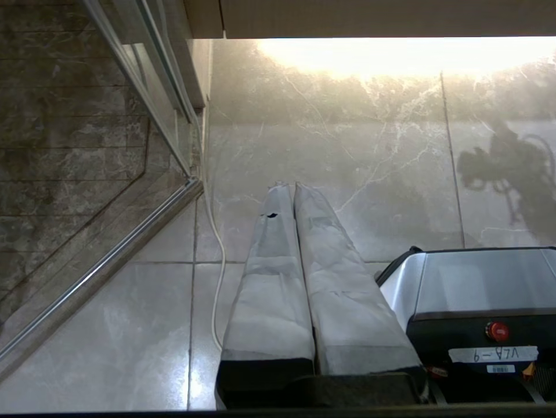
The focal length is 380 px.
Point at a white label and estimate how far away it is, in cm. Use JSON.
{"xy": [509, 353], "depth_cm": 54.2}
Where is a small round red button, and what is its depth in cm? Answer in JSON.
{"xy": [497, 330], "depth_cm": 53.7}
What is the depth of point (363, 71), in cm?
92.4
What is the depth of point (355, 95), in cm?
90.8
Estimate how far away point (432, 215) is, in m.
0.83
